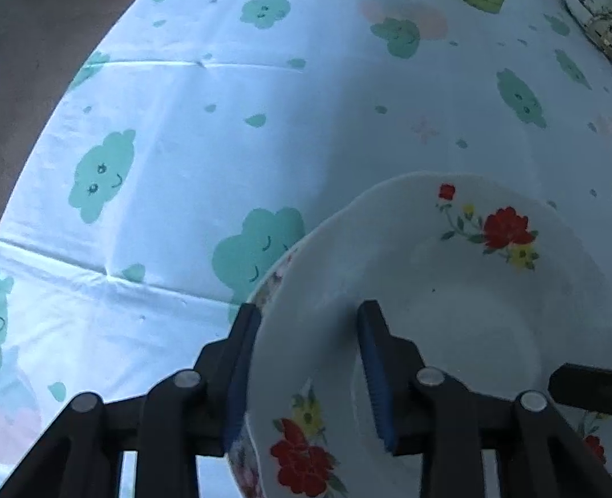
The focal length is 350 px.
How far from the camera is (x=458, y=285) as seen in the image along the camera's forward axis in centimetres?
14.4

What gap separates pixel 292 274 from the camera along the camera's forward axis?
10.8 centimetres

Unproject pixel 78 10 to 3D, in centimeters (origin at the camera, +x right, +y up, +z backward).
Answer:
(-154.7, 155.7, -155.3)

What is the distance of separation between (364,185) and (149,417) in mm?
165

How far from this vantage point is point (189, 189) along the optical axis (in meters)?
0.19

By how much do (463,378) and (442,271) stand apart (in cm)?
5.0

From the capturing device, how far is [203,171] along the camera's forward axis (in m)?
0.20

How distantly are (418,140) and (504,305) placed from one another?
121 mm

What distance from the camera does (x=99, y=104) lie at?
0.21 meters

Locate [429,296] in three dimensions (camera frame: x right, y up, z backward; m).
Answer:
(0.052, -0.021, -0.142)

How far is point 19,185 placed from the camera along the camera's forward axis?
18.6 cm

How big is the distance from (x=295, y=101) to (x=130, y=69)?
142mm

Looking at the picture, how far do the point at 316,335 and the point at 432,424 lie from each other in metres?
0.06

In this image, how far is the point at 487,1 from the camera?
28.8cm

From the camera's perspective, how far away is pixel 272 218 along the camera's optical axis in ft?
0.61

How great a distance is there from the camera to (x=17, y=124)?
1196mm

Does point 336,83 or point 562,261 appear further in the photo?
point 336,83

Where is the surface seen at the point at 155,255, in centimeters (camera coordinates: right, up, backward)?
(-8.1, -0.4, -17.5)

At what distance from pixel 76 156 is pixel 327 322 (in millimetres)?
203

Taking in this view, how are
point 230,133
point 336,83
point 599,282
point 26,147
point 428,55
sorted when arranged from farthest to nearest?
1. point 26,147
2. point 428,55
3. point 336,83
4. point 230,133
5. point 599,282

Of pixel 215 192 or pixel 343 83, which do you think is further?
pixel 343 83

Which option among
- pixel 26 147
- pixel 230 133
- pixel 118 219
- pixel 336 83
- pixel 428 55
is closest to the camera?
pixel 118 219

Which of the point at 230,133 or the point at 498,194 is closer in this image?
the point at 498,194
